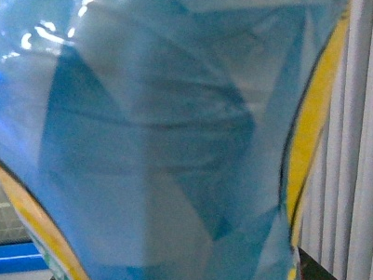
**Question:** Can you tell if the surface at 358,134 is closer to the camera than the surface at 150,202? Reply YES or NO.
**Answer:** NO

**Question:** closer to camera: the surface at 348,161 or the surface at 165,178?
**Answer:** the surface at 165,178

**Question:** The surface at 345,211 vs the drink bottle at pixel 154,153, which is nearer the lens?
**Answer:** the drink bottle at pixel 154,153

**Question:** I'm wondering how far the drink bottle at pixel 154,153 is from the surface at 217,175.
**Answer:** around 1.1 cm

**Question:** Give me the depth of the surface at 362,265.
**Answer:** around 52.7 cm

